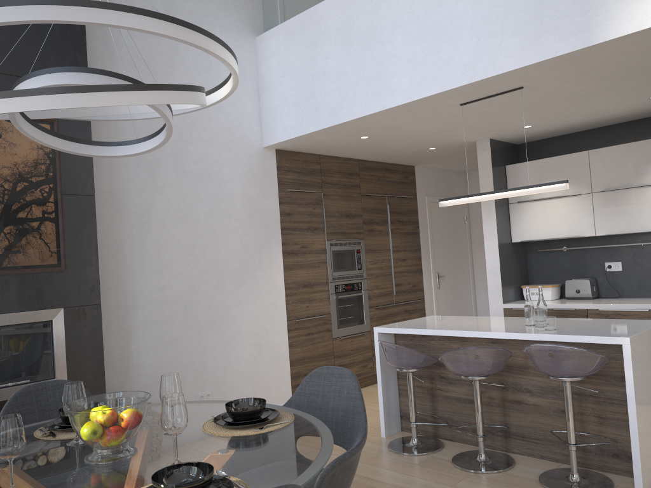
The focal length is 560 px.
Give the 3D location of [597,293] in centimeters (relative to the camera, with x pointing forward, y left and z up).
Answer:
(547, -263, -48)

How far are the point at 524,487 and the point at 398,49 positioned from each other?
304cm

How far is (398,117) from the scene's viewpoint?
4518 millimetres

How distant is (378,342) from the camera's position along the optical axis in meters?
4.18

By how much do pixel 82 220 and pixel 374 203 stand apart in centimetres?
343

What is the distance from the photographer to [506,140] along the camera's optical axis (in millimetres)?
5759

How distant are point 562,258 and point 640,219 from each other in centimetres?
95

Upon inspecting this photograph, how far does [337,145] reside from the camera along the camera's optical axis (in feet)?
17.9

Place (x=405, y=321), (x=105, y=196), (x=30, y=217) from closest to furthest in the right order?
(x=30, y=217) < (x=105, y=196) < (x=405, y=321)

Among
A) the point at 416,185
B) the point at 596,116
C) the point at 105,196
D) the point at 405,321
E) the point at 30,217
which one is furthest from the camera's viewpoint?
the point at 416,185

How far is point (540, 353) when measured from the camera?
3.22m

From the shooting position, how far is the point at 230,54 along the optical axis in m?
1.87

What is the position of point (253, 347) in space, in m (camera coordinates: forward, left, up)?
(5.05, 0.65, -0.93)

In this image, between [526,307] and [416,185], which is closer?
[526,307]

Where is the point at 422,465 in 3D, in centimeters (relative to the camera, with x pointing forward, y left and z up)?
(371, -64, -146)

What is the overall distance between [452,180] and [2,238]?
5.63 meters

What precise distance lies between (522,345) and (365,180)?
3046mm

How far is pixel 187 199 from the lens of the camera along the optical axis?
4684 millimetres

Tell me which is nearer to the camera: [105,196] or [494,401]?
[494,401]

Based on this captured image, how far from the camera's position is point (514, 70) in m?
3.54

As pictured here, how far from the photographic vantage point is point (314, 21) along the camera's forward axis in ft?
15.6

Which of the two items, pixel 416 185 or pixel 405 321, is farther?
pixel 416 185

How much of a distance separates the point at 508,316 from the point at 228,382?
2.76 metres
